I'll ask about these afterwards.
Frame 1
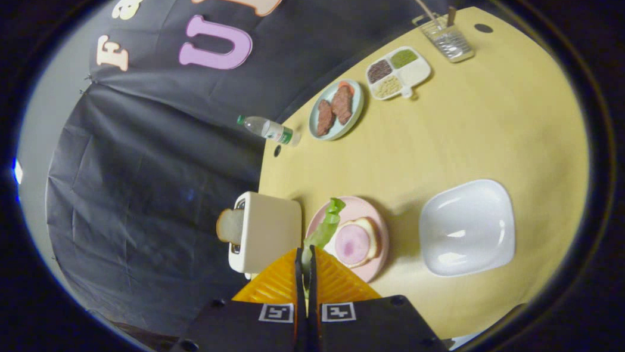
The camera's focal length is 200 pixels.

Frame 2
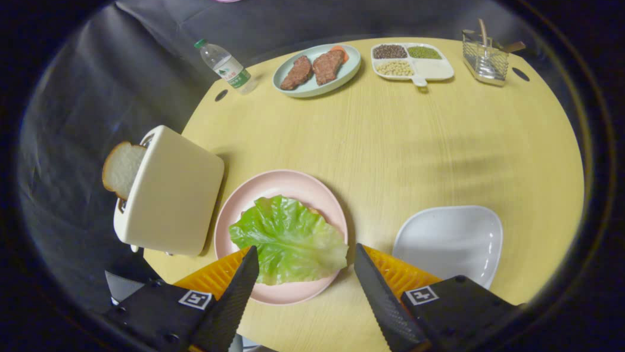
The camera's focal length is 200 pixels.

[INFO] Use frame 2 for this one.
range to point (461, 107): 23.0 centimetres
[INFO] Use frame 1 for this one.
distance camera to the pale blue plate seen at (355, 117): 42.9 centimetres
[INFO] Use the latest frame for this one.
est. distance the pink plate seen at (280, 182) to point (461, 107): 32.6 centimetres
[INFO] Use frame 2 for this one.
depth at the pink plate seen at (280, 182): 28.1 centimetres
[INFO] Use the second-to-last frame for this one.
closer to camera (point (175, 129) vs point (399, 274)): point (399, 274)
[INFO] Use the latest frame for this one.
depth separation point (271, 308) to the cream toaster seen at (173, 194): 3.6 centimetres
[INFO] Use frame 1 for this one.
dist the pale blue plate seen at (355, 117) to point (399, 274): 38.2 centimetres
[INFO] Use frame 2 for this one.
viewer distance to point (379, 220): 21.8 centimetres
